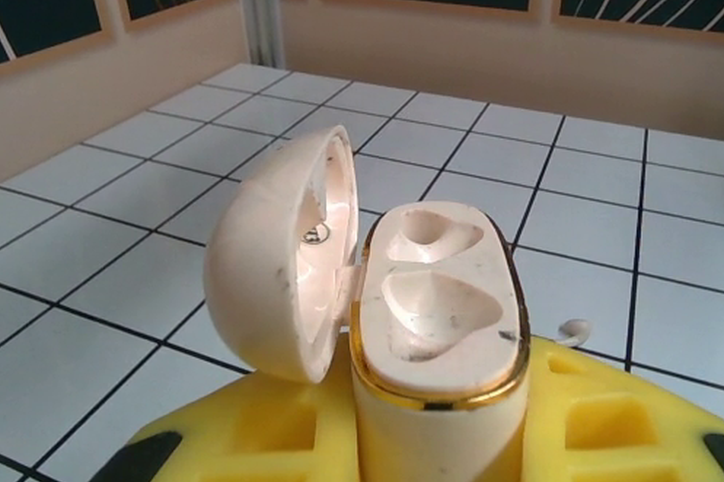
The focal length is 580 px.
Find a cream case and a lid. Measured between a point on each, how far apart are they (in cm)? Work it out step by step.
Cream case: at (430, 305), depth ≈ 7.6 cm
Lid: at (281, 274), depth ≈ 6.1 cm
Offset in the image plane ≈ 1.7 cm
Depth offset = 7.6 - 6.1 = 1.5 cm
Total distance = sqrt(offset in the image plane^2 + depth offset^2) = sqrt(1.7^2 + 1.5^2) = 2.3 cm
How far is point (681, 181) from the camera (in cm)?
59.5
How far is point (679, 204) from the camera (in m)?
0.555
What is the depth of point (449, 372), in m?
0.063
